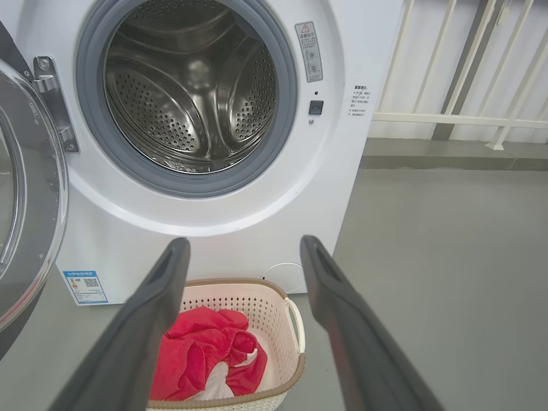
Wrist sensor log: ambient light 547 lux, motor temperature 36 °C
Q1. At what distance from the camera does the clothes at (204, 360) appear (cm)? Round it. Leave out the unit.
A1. 42

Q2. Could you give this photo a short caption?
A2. Laundry day: a basket waits in front of an open front-loader.

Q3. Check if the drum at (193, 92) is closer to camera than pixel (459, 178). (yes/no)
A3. yes

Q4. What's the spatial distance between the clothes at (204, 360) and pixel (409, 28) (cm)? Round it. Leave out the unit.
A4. 144

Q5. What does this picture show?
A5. A gripper's two dark fingers reach toward a basket of red and white cloth in front of a white washing machine with its door open, on a grey floor near a white railing.

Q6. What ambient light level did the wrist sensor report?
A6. The wrist sensor reported an ambient light level of 547 lux.

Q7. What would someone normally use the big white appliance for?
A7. It is normally used for washing clothes and other laundry.

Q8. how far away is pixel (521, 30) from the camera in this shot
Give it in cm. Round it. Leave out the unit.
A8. 125

